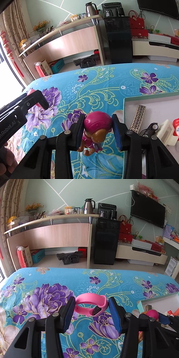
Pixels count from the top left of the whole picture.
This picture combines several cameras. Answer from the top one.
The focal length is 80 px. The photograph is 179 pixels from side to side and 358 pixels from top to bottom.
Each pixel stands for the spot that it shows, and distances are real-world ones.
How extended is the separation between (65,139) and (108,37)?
3.841ft

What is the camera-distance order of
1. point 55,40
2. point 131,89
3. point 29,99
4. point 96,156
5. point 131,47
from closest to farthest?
1. point 29,99
2. point 96,156
3. point 131,89
4. point 131,47
5. point 55,40

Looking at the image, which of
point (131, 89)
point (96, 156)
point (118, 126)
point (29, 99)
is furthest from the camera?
point (131, 89)

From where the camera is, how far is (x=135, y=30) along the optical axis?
2.972 ft

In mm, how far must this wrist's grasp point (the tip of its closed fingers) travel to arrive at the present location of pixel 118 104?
104

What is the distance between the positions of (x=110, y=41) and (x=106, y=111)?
1068 mm

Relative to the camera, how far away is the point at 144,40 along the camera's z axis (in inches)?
34.66

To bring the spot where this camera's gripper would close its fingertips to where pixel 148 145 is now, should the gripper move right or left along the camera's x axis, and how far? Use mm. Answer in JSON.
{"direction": "right", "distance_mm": 41}

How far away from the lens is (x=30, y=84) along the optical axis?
0.50m

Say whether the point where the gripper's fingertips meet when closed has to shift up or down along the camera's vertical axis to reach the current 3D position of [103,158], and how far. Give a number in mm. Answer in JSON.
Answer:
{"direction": "down", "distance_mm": 91}

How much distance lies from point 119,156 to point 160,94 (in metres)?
0.17

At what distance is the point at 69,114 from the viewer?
0.23 meters

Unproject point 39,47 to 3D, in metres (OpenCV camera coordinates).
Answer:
(-1.047, -0.861, 1.355)

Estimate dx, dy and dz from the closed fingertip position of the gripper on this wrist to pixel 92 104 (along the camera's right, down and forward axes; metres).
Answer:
(-0.005, -0.004, 0.108)

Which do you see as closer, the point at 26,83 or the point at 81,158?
the point at 81,158

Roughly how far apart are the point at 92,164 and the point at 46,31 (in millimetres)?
1853

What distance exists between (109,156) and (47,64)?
5.082 ft

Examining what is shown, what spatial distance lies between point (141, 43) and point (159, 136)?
48.43 inches

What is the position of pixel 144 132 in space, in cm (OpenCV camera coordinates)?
(9.7, 7.6, 11.3)

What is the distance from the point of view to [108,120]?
95 millimetres

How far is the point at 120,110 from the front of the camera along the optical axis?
0.636ft

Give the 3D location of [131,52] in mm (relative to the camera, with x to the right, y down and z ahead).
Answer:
(580, -530, 1008)

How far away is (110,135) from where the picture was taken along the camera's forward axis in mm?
156

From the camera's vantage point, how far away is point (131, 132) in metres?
0.07

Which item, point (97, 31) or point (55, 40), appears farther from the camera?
point (55, 40)

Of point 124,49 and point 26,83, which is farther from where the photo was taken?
point 26,83

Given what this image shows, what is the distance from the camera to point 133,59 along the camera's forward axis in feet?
3.82
